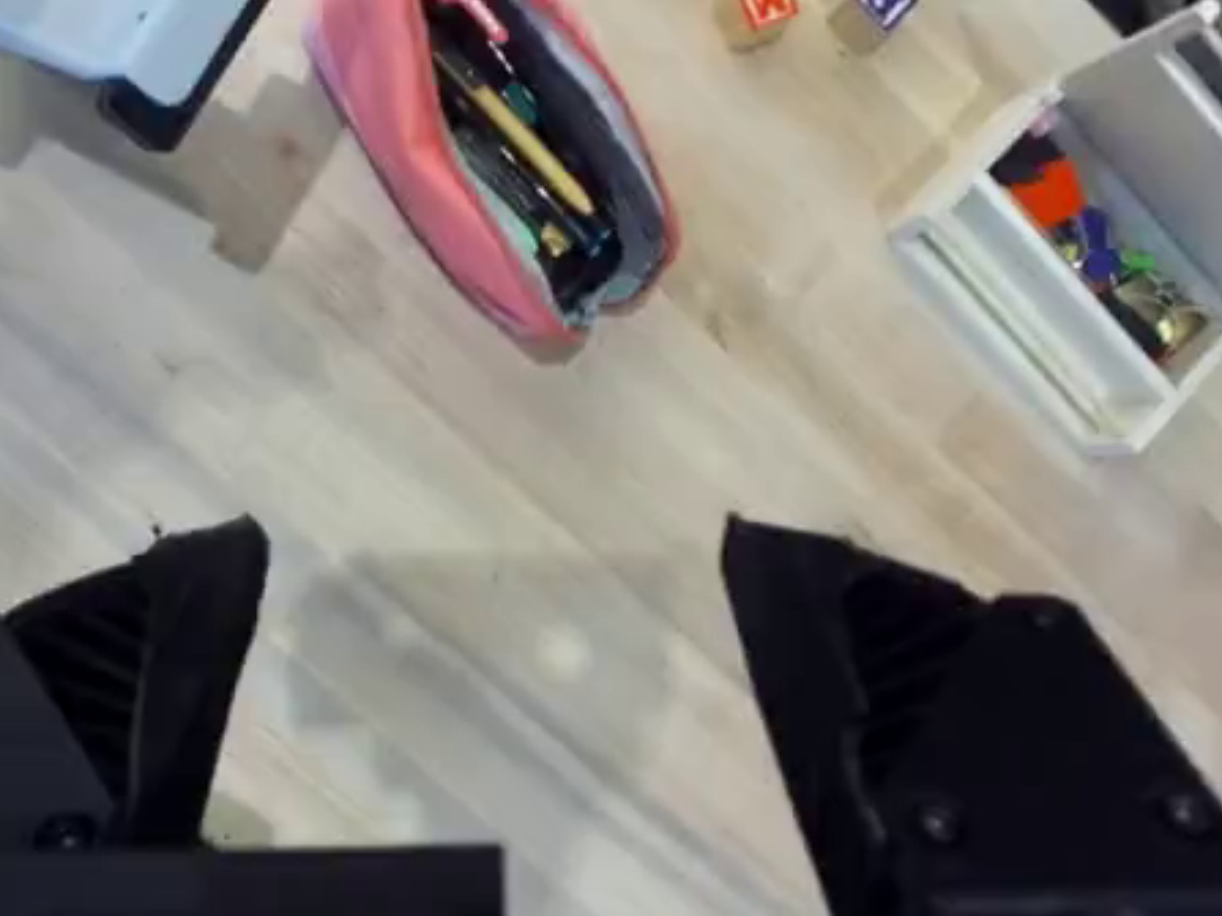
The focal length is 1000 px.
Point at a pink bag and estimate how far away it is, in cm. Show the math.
Location: (589, 110)
Edges: (396, 203), (607, 71)
Size in pixels = sqrt((607 - 396)^2 + (203 - 71)^2) = 249 px
Real size ≈ 12.4 cm
Depth = focal length * real size / size in pixels = 1000 * 12.4 / 249 = 49.8 cm
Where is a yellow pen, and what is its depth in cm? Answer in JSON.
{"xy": [471, 88], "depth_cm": 50.4}
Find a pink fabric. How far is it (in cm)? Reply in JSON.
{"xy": [471, 252], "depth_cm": 49.8}
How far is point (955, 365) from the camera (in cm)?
58.5
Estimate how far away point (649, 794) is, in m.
0.552
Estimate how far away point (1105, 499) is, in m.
0.599
